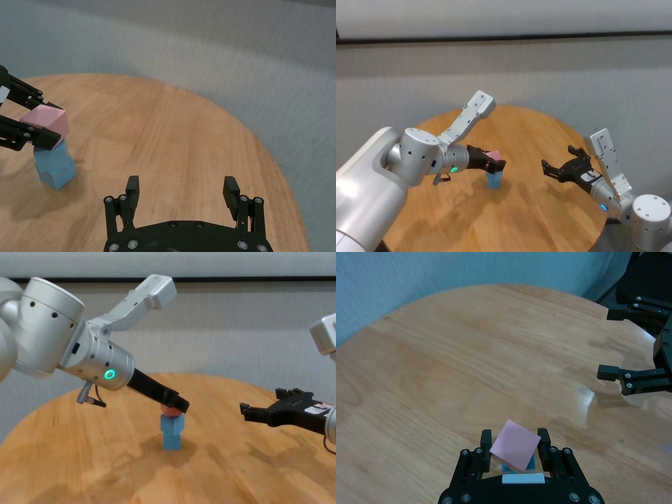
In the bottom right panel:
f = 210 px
Please tell me the depth of the pink cube at column 515, row 444 as seen from the camera. Use cm. Reply in plain English.
From the lens, the pink cube at column 515, row 444 is about 15.7 cm away.
Give me the depth of the surface at column 573, row 388. Use cm. Reply in plain English.
The camera's distance to the surface at column 573, row 388 comes out to 28.3 cm.
Distance from the surface at column 654, row 295 to the pink cube at column 515, row 444 (cm)? Reply in plain English.
The surface at column 654, row 295 lies at a distance from the pink cube at column 515, row 444 of about 95.5 cm.
Distance of the surface at column 599, row 341 from the lens (cm)? Reply in plain English.
From the viewpoint of this photo, the surface at column 599, row 341 is 31.9 cm away.
Determine whether the surface at column 657, row 394 or the surface at column 497, row 451 is closer to the camera. Reply in plain English.
Comparing the surface at column 657, row 394 with the surface at column 497, row 451, the nearer to the camera is the surface at column 497, row 451.
Is the separation between the surface at column 654, row 295 and the camera under 50 cm?
no
Tell me the distance from the viewpoint to the surface at column 645, row 421. Use cm. Reply in plain English.
In this image, the depth of the surface at column 645, row 421 is roughly 25.7 cm.
Between the surface at column 657, row 394 and the surface at column 497, row 451, how far is it (cm)? Reply in plain English.
As the crow flies, the surface at column 497, row 451 to the surface at column 657, row 394 is 24.4 cm.
